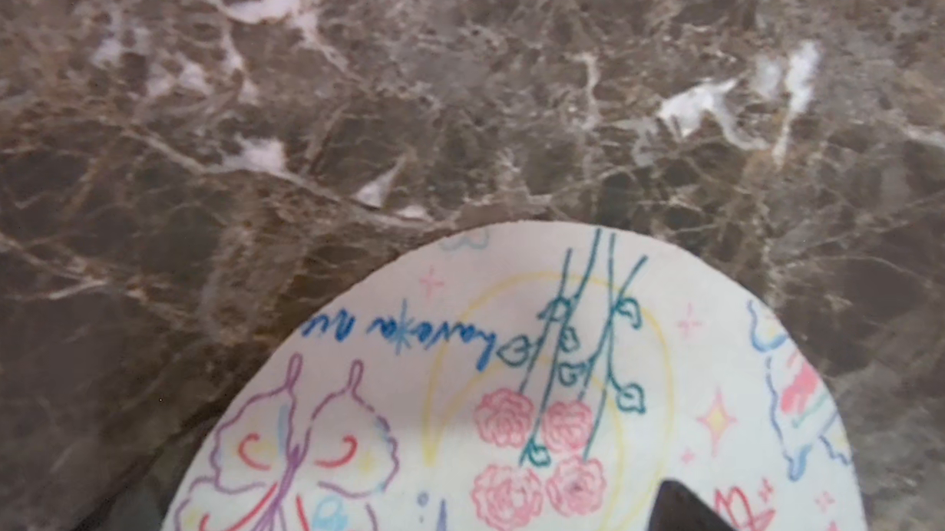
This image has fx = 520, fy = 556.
To face the coaster near (410, 514) head-on, the hand should translate 0.1 centimetres to the right and 0.7 centimetres down.
The camera sees the coaster near (410, 514) at a depth of 10.2 centimetres.
